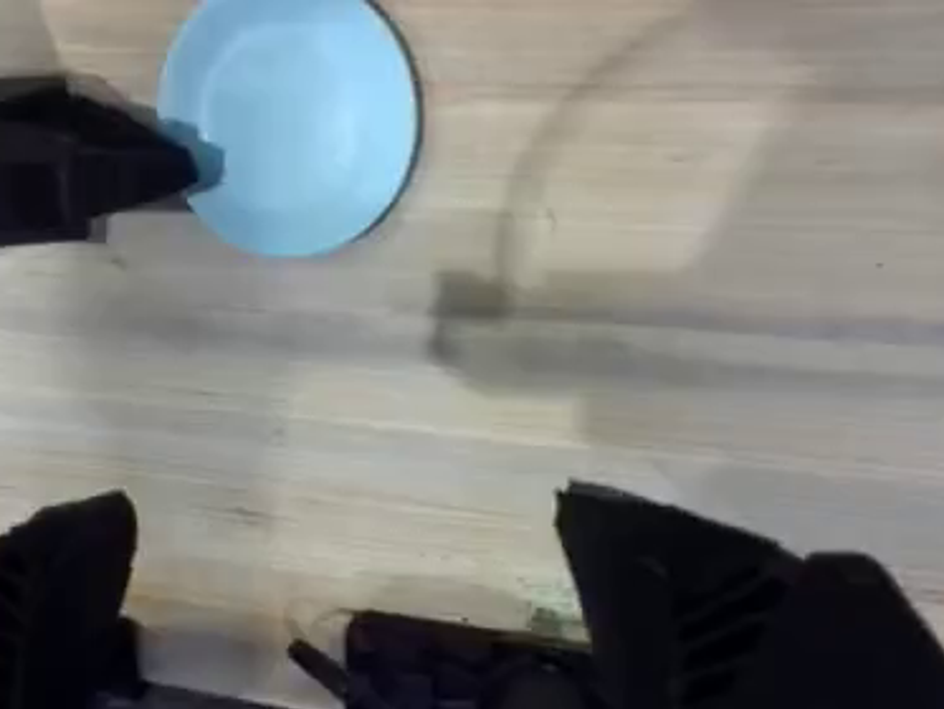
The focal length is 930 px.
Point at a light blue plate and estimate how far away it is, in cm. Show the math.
Position in the image: (287, 77)
Opposite edges: (168, 127), (418, 127)
Size in pixels = 418 - 168 = 250 px
True size ≈ 11.1 cm
Distance from the camera = focal length · true size / size in pixels = 930 · 11.1 / 250 = 41.3 cm
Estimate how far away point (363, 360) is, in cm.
42.5
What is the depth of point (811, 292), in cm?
36.3
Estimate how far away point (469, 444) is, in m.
0.423
